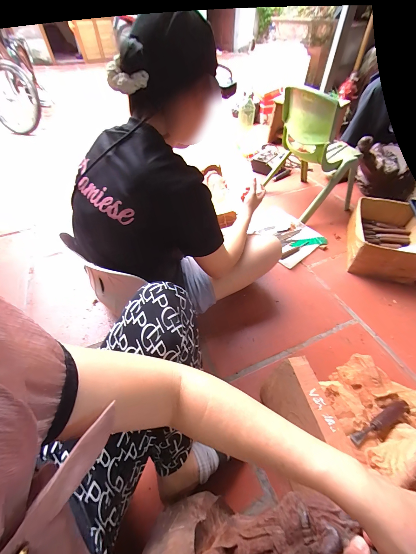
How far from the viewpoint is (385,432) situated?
461 mm

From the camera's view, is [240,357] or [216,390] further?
[240,357]

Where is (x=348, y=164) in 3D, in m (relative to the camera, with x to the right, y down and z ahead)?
(0.608, -0.486, 1.022)

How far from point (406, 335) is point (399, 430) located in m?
0.42

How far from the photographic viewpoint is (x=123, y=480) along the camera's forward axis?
0.35 meters

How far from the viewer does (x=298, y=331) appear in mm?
764

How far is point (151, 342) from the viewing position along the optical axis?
1.229 feet

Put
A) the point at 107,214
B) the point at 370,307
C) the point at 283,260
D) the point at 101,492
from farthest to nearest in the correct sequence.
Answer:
the point at 283,260, the point at 370,307, the point at 107,214, the point at 101,492

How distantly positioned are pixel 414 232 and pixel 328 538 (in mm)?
1087

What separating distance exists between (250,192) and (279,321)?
1.448 feet

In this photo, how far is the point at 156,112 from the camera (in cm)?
46.8

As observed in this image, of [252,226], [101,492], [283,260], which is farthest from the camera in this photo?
[252,226]

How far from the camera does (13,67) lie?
1890 millimetres

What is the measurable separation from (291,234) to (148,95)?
81.8 cm

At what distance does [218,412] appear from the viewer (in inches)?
9.90

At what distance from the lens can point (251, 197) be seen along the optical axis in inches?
30.59

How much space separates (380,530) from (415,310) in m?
0.84

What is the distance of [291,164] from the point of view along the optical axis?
1488 millimetres

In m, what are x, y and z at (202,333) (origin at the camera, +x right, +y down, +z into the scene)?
(-0.017, 0.182, 0.759)

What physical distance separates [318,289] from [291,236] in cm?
30.2

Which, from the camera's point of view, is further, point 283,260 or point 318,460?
point 283,260

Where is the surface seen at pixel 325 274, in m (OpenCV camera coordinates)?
(0.464, -0.011, 0.934)
